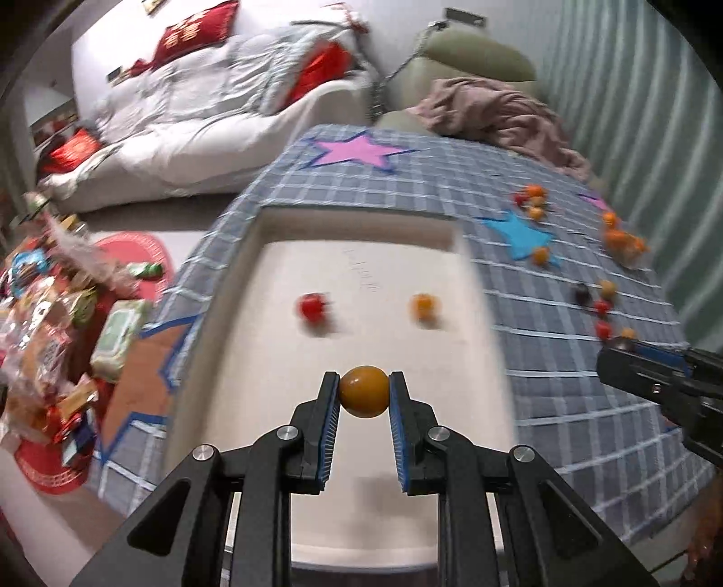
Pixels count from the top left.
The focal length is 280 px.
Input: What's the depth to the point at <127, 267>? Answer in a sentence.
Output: From the lens, the point at <127, 267> is about 467 mm away.
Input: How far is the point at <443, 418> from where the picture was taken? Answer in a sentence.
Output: The point at <443, 418> appears at a camera distance of 173 mm.
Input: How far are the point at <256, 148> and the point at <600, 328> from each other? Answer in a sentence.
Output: The straight-line distance between the point at <256, 148> and the point at <600, 328> is 1145 mm.
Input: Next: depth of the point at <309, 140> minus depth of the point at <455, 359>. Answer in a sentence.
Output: The camera's distance to the point at <309, 140> is greater than its distance to the point at <455, 359> by 277 mm.
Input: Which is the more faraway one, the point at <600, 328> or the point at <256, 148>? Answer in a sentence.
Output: In terms of distance to the camera, between the point at <600, 328> and the point at <256, 148> the larger belongs to the point at <256, 148>.
